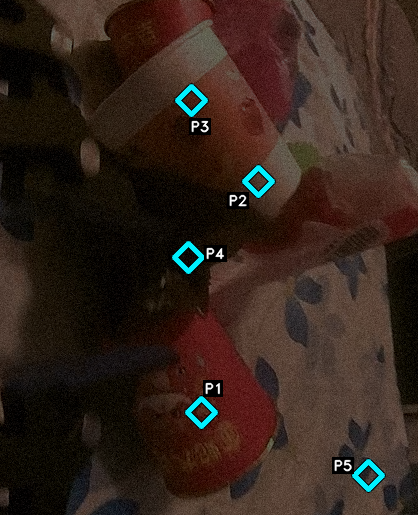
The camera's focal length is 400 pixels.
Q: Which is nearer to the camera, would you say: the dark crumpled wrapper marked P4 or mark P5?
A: the dark crumpled wrapper marked P4
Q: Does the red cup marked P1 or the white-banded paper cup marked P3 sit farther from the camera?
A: the red cup
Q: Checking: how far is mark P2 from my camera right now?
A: roughly 147 mm
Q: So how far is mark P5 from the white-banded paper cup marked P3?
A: roughly 483 mm
